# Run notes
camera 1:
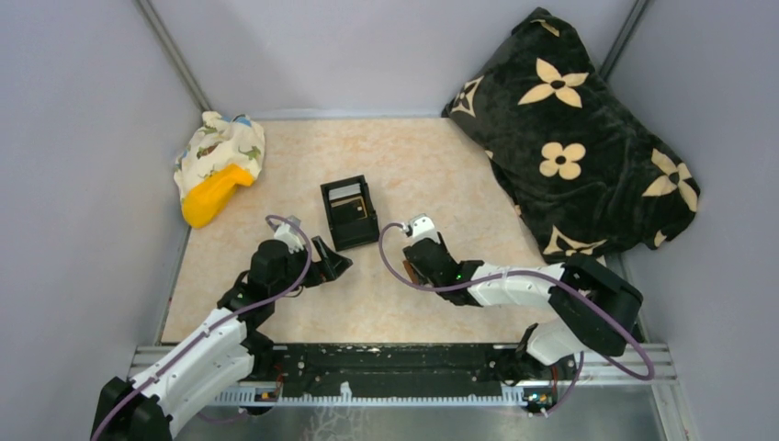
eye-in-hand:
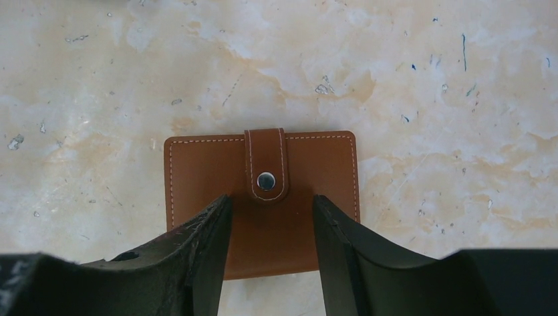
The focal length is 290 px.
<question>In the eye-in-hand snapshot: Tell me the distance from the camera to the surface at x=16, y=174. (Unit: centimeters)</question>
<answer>It's 15.3 centimeters away.</answer>
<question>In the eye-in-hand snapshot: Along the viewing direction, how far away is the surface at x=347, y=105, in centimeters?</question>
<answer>18.0 centimeters or so.</answer>
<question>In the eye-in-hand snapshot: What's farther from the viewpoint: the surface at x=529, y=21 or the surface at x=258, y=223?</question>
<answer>The more distant is the surface at x=529, y=21.</answer>
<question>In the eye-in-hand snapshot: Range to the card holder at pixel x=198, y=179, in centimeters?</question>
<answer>Estimated at 14.9 centimeters.</answer>
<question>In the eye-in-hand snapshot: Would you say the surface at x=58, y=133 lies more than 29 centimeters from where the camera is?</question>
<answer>no</answer>
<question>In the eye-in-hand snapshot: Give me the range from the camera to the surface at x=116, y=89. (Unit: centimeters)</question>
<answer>The surface at x=116, y=89 sits about 16.1 centimeters away.</answer>
